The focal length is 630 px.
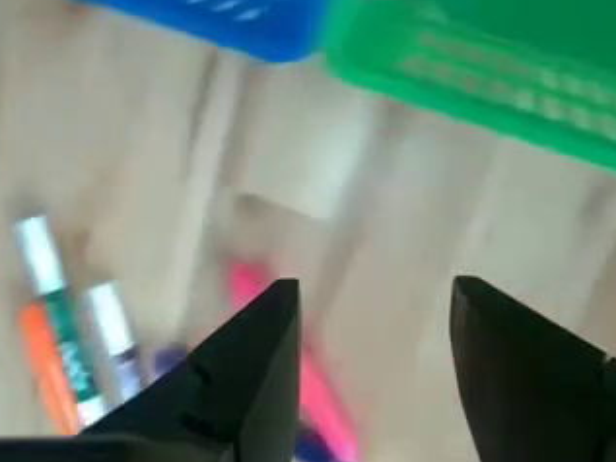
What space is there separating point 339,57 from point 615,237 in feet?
0.371

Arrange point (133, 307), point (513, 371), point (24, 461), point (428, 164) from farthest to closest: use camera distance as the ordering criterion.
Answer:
point (133, 307)
point (428, 164)
point (513, 371)
point (24, 461)

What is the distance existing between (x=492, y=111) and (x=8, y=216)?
0.195m

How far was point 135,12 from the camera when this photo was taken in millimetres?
154

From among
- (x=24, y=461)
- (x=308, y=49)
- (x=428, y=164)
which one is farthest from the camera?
(x=428, y=164)

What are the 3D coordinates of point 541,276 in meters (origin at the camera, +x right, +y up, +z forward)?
(0.077, -0.015, 0.210)

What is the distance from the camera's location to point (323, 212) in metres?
0.220

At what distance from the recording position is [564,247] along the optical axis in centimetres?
20.4

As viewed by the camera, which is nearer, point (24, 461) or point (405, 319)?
point (24, 461)

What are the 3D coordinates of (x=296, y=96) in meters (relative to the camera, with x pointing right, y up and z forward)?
(-0.004, 0.044, 0.206)

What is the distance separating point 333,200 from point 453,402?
89 millimetres

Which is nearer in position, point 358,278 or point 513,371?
point 513,371

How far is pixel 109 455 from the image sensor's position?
37 millimetres

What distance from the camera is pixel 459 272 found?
21.6cm

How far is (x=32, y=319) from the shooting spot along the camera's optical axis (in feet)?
0.847

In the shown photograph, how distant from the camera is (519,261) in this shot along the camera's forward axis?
210mm

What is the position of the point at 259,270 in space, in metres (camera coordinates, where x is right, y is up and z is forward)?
(-0.018, -0.014, 0.234)

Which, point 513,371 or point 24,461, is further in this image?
point 513,371

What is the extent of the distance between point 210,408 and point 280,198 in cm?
15.9

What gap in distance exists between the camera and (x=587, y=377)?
7.0 centimetres

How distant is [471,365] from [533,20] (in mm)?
125

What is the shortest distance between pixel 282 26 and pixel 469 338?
0.320 feet

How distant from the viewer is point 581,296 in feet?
0.686
